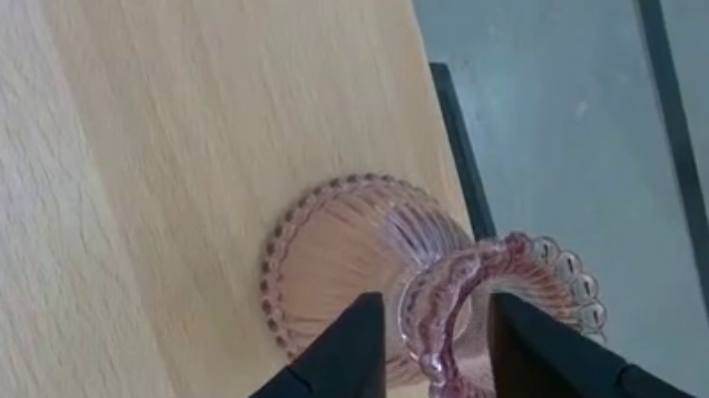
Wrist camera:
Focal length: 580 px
The distance from the camera to the point at <448, 290> is 11.3 centimetres.
Relative to the camera, the point at <153, 359> sits at a depth of 16.9 centimetres.
The point at <342, 148> lies at roughly 18.5 centimetres from the camera.
The range from the camera to the point at <699, 43> is 151.2 centimetres.
